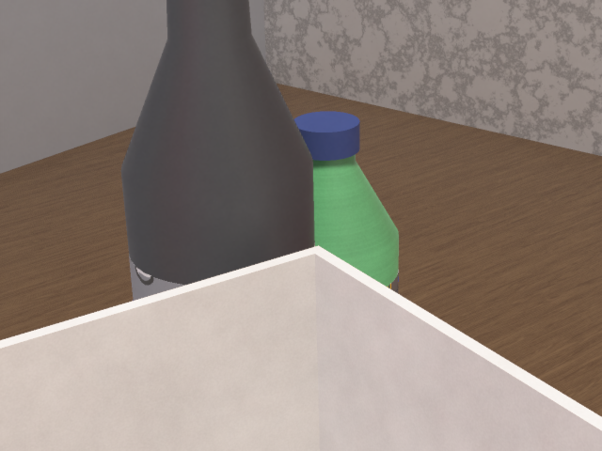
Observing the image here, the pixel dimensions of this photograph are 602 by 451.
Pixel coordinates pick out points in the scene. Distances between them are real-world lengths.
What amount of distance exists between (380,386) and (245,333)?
52 mm

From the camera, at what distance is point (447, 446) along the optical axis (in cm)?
37.1

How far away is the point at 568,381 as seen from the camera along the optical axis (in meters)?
2.286

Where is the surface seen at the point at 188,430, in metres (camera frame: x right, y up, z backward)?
(-0.040, -0.073, -0.408)

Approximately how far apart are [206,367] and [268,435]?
4.5cm

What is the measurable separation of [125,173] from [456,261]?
2408 millimetres

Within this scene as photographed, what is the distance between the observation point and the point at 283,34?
414.1cm

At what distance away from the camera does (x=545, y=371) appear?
232.4 cm

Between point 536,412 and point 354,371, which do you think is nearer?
point 536,412

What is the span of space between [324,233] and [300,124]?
0.050 metres

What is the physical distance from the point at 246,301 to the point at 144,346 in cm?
4.1

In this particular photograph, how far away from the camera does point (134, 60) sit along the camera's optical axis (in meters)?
3.751

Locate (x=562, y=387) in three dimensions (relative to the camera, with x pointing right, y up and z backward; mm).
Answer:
(518, -321, -2267)

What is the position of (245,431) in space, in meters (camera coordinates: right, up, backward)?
(-0.021, -0.076, -0.423)

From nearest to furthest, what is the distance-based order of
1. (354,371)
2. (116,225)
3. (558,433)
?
(558,433), (354,371), (116,225)

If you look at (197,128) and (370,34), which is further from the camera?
(370,34)

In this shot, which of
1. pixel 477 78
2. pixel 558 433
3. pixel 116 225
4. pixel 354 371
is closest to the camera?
pixel 558 433

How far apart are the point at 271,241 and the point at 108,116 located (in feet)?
11.033

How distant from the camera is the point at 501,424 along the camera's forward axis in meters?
0.343

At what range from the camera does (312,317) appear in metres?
0.423

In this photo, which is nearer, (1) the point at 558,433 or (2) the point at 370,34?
(1) the point at 558,433

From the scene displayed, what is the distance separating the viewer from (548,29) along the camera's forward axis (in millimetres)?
3429

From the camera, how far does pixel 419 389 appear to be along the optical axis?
37.7 cm
